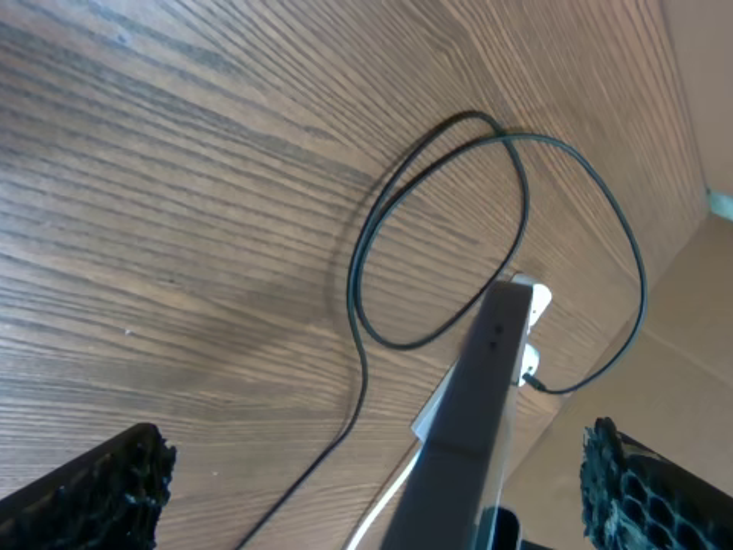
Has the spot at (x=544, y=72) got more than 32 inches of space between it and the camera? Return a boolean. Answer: false
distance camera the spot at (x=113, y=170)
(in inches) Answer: 9.2 inches
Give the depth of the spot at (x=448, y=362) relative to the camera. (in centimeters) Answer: 51.2 centimeters
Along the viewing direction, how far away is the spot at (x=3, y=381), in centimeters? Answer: 25.4 centimeters
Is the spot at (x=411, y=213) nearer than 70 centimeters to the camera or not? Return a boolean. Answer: true
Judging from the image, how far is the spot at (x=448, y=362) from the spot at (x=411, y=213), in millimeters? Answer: 208 millimeters
